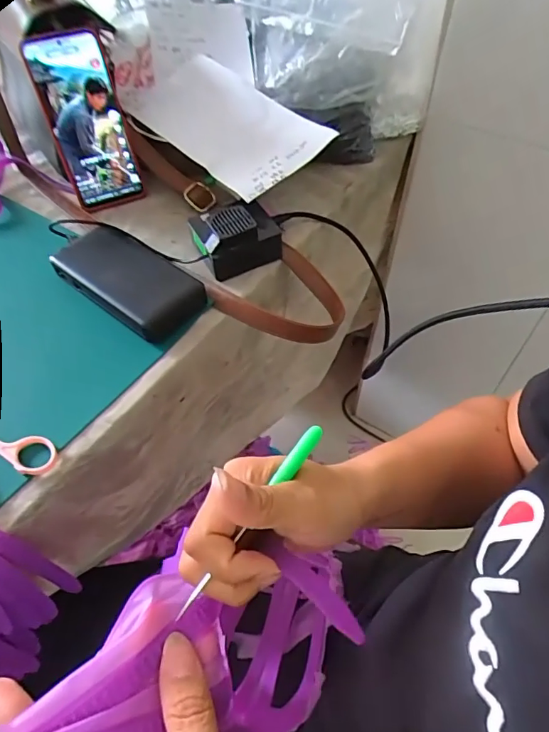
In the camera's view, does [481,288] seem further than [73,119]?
Yes

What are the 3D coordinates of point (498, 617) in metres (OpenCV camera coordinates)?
(0.100, 0.112, 0.212)

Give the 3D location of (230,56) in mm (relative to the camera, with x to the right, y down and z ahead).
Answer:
(-54, -378, 580)

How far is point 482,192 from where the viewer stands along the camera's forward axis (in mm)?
670

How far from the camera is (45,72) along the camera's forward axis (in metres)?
0.469

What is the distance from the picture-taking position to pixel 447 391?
1.167 metres

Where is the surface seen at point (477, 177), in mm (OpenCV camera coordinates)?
(278, -258, 650)

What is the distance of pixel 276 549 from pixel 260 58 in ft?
1.869

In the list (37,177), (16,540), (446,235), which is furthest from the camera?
(446,235)

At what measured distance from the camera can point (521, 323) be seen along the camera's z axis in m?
0.821

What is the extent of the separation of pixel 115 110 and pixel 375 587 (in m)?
0.540

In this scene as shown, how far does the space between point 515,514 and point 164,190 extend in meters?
0.493

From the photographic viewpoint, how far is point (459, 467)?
0.346 meters

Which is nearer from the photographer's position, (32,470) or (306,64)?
(32,470)

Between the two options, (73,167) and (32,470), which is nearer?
(32,470)

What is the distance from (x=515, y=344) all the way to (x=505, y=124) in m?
0.395

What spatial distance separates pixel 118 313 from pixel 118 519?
0.195 m

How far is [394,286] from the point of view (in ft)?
2.717

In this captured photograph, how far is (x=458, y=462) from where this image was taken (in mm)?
348

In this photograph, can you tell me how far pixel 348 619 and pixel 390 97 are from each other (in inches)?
24.47

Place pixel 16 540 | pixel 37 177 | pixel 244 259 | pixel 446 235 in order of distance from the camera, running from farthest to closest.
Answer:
pixel 446 235 > pixel 37 177 > pixel 244 259 > pixel 16 540

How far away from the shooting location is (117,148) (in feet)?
1.725

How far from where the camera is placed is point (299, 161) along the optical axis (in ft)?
1.619
